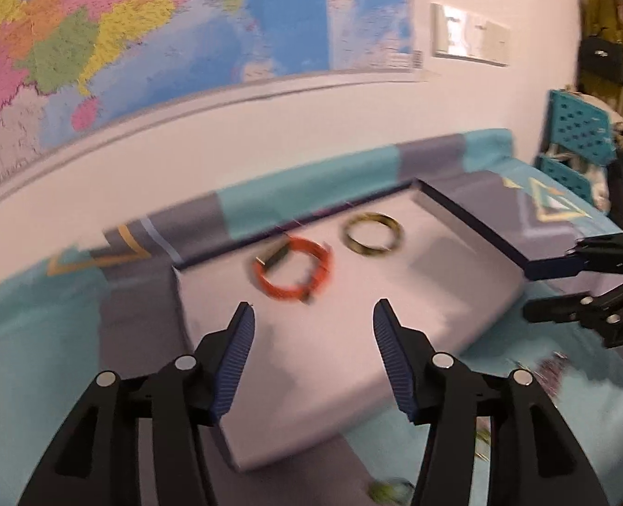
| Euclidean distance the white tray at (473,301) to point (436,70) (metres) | 0.345 |
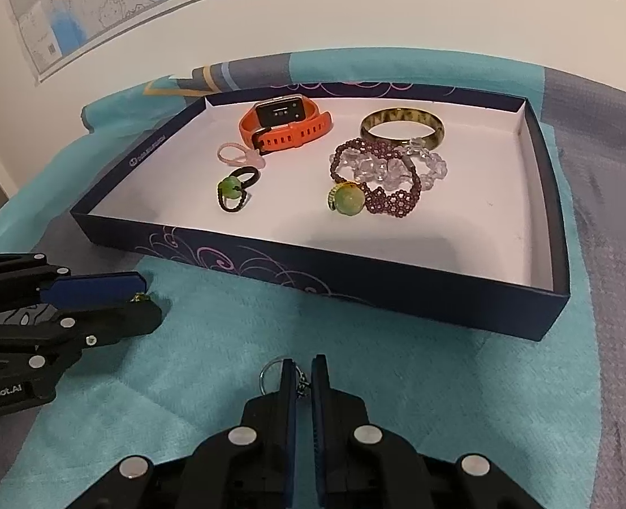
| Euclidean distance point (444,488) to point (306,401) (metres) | 0.071 |
